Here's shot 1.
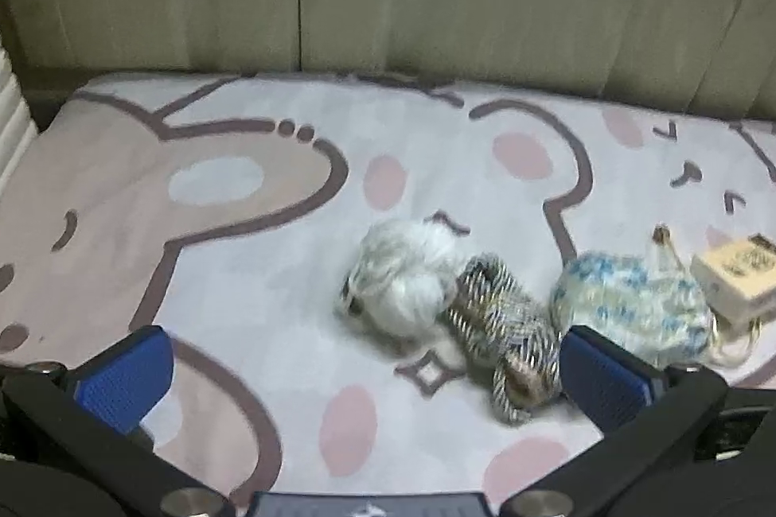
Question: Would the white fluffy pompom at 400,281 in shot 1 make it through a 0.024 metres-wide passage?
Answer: no

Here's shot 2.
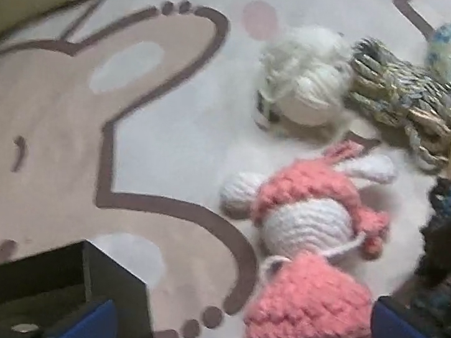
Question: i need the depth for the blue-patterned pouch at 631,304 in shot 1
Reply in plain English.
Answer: From the look of it, the blue-patterned pouch at 631,304 in shot 1 is 0.315 metres from the camera.

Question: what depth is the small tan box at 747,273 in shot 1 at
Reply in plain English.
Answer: In camera coordinates, the small tan box at 747,273 in shot 1 has a depth of 0.348 metres.

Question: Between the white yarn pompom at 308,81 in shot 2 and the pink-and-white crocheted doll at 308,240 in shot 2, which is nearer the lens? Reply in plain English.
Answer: Between the pink-and-white crocheted doll at 308,240 in shot 2 and the white yarn pompom at 308,81 in shot 2, the one more in the foreground is the pink-and-white crocheted doll.

